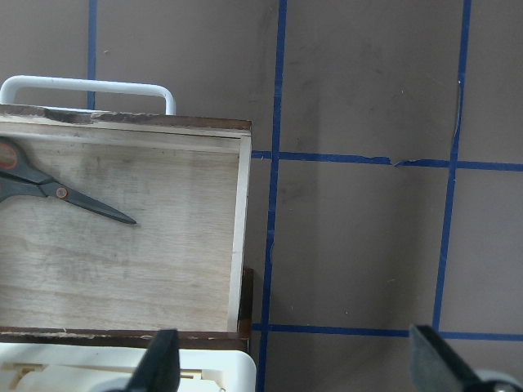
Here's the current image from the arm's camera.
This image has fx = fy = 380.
Q1. Estimate the sideways and vertical offset of the white handle from the gripper's line of sight.
A: 0.24m left and 0.15m down
B: 0.24m left and 0.15m up
C: 0.24m right and 0.15m up
D: 0.24m right and 0.15m down
A1. B

Q2. Where does the scissors near <20, 179> sit laterally compared with the fingertips?
A: 0.26m right
B: 0.26m left
A2. B

Q3. What forward distance along the tool axis separates the fingertips from the white handle?
A: 0.40m
B: 0.21m
A3. B

Q4. How far must you still advance to be level with the scissors near <20, 179>?
A: 0.23m
B: 0.33m
A4. A

Q5. How far above or below the gripper's pointing line does the scissors near <20, 179> sit in the in-hand camera?
A: 0.05m up
B: 0.05m down
A5. A

